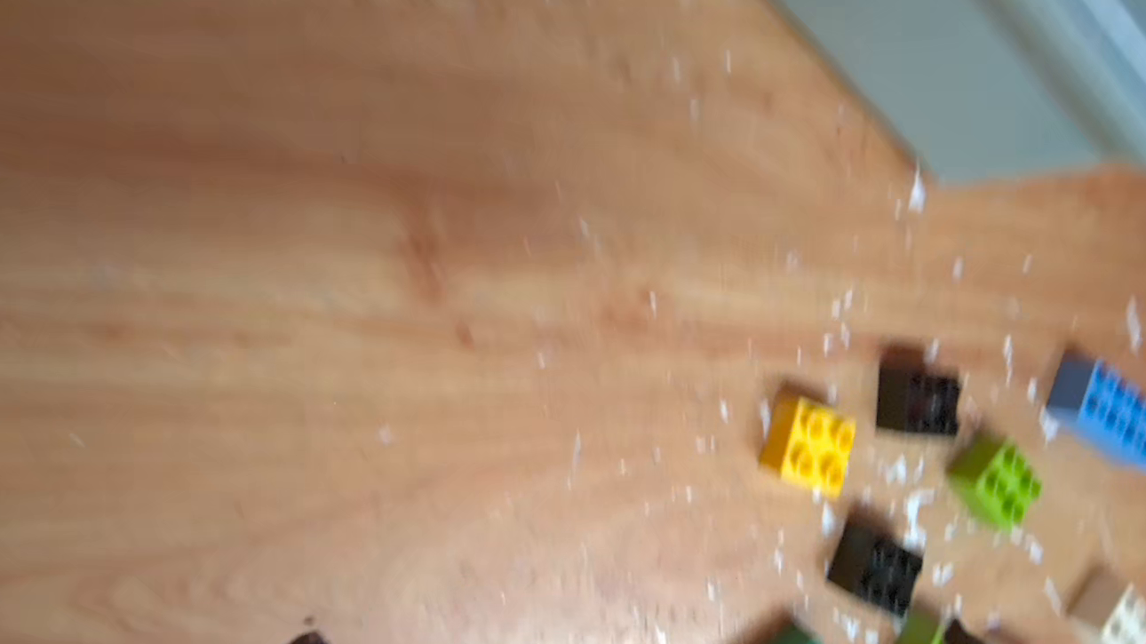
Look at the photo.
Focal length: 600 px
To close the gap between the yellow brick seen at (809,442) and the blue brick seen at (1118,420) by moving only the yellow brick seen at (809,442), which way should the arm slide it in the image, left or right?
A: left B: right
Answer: B
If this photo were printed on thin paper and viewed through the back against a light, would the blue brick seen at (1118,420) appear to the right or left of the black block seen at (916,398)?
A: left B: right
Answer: A
